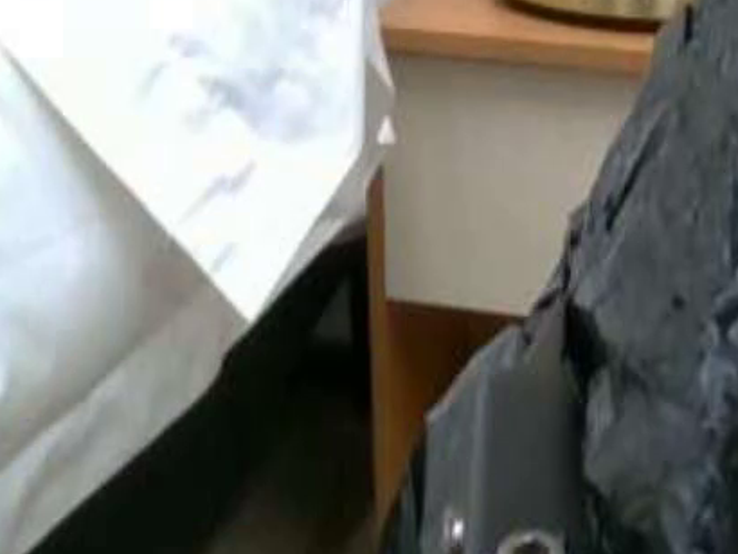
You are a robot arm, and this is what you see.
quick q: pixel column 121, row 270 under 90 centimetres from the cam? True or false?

true

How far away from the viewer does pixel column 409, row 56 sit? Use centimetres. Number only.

62.9

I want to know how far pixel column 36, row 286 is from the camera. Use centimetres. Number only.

35.3

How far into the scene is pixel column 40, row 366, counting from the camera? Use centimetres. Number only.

35.6

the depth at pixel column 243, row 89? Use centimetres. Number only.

39.5

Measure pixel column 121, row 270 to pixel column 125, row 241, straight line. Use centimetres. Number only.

0.9

